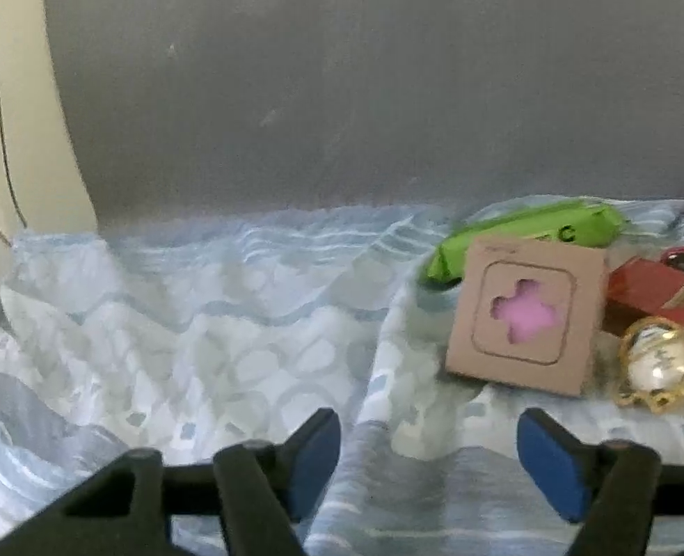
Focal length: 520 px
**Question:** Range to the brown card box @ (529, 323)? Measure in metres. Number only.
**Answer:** 0.222

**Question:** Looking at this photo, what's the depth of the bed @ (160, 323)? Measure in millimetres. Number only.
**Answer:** 321

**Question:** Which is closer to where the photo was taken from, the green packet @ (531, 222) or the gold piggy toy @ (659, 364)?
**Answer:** gold piggy toy

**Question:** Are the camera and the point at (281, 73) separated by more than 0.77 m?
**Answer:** no

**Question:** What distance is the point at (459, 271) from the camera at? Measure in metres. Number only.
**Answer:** 0.309

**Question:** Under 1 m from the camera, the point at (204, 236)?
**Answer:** yes

